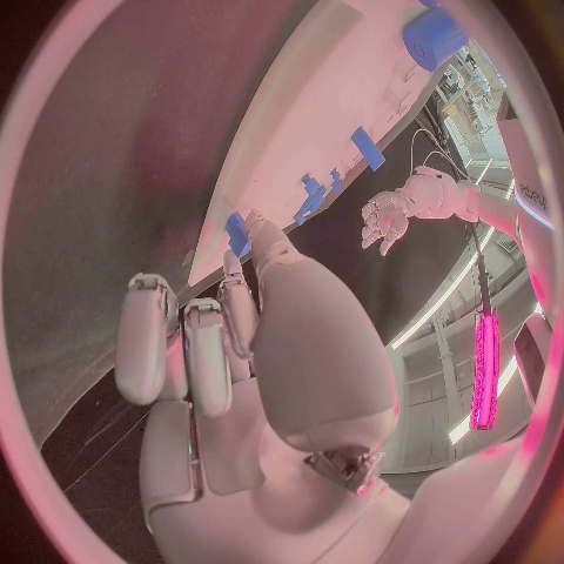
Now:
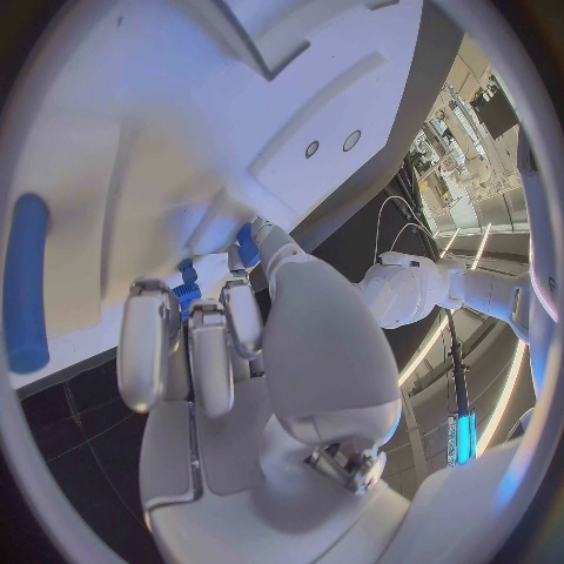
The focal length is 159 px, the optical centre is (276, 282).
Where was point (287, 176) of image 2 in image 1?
[378, 129]
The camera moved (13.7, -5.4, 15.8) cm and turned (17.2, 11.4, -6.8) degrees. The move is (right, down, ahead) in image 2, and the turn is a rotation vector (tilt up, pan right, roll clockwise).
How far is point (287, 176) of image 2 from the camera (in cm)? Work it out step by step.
In image 1: (378, 129)
Lens distortion: too large to triangulate
Depth: about 11.1 cm
